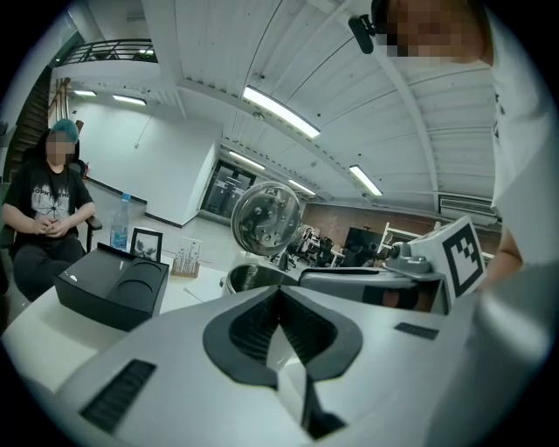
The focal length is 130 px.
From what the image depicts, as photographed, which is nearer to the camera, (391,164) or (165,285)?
(165,285)

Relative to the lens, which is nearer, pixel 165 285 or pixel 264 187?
pixel 264 187

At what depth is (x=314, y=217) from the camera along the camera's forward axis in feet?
17.692

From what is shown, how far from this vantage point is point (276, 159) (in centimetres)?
392.4

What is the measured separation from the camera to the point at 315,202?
541.0cm

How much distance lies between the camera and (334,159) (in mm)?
2751

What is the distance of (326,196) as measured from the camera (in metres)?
4.916

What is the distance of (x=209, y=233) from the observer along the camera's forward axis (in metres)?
3.503

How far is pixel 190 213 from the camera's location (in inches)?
140.14

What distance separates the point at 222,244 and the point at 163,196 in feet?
6.230

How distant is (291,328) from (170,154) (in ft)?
12.893

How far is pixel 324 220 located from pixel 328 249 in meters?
1.437

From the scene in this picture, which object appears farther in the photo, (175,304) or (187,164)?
(187,164)

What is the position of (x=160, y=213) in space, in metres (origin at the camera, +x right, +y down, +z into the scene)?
(-2.930, -0.232, 2.634)

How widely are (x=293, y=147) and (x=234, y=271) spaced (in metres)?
3.410

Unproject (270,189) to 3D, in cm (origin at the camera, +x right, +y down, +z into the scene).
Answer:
(-1.2, -5.1, 19.5)

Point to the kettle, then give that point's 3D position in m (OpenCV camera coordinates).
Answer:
(249, 278), at (-0.050, 0.096, 0.217)

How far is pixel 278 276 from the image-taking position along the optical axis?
235 mm
